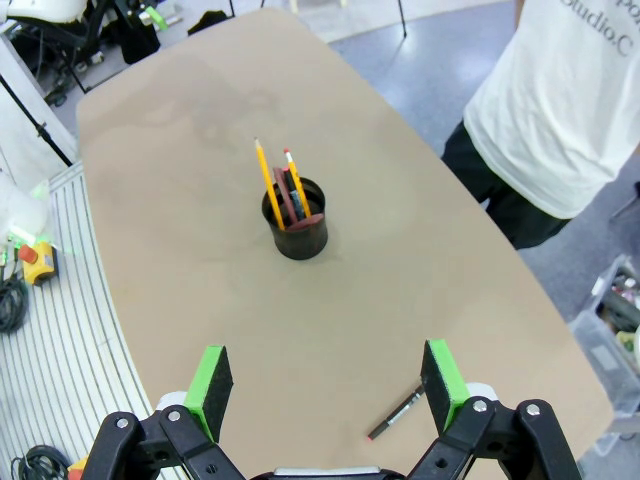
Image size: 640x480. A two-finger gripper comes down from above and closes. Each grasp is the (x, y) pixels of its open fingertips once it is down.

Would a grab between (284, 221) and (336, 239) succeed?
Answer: Yes

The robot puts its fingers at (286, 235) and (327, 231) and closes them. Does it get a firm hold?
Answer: No

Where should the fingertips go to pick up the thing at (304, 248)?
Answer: [[266, 237], [333, 227]]

